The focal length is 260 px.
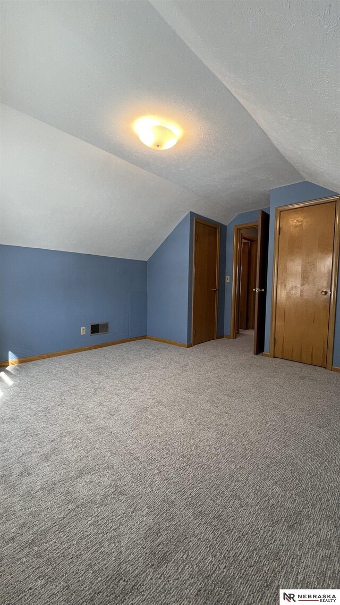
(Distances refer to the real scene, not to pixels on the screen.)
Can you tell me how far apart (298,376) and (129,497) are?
2371 millimetres

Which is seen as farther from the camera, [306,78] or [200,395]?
[200,395]

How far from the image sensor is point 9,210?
2.78 meters

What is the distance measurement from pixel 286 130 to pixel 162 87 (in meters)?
0.95

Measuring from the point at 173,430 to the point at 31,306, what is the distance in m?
2.56

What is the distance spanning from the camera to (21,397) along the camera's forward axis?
7.59ft

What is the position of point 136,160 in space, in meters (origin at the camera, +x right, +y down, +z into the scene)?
(-0.37, -1.57, 2.82)

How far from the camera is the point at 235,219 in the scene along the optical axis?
193 inches

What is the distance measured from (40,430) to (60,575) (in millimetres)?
1048

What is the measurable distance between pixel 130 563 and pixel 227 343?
12.4 feet

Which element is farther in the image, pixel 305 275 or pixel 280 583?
pixel 305 275

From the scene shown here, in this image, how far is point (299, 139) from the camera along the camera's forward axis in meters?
1.96

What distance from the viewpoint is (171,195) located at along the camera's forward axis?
366 cm

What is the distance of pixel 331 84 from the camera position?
1.19 metres

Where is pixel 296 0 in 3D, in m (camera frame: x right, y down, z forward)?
(0.41, -0.99, 0.84)

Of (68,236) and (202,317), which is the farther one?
(202,317)

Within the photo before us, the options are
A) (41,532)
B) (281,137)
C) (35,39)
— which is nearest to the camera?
(41,532)

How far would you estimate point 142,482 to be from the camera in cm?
132

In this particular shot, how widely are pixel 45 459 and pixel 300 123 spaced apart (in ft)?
8.67

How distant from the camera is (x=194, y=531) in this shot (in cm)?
106

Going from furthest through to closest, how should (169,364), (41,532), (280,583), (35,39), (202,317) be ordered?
(202,317), (169,364), (35,39), (41,532), (280,583)

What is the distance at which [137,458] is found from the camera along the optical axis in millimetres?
1507

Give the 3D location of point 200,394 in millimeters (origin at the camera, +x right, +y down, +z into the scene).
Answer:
(286, 862, 2395)
